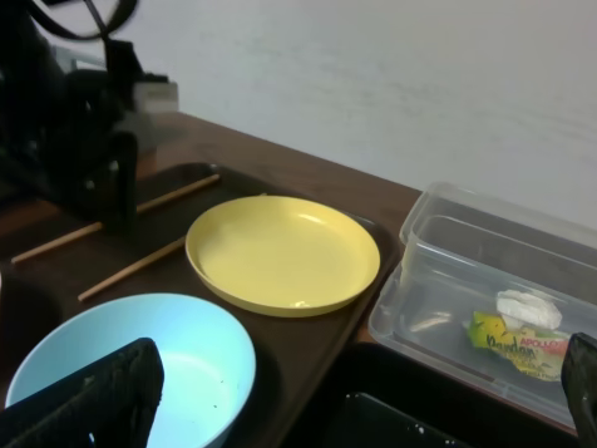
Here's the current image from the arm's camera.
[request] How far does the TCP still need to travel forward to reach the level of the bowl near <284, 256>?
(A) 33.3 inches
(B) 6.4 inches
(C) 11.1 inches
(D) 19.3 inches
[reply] (C)
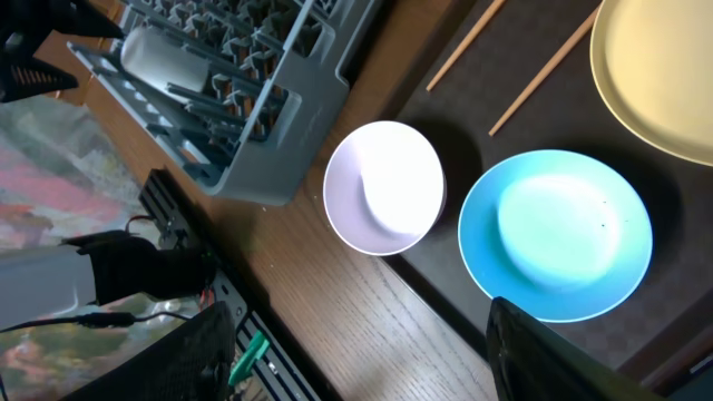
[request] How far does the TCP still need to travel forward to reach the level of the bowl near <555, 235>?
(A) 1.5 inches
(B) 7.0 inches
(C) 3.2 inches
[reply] (B)
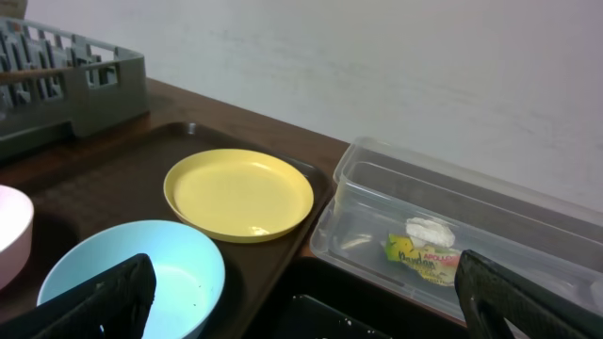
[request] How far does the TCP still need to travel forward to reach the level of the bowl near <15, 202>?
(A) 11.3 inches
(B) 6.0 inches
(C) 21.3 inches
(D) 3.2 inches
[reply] (B)
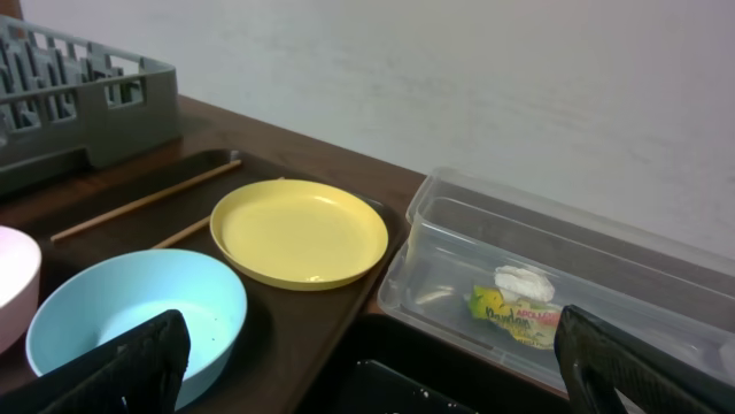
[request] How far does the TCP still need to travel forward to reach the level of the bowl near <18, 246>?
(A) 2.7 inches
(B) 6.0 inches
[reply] (B)
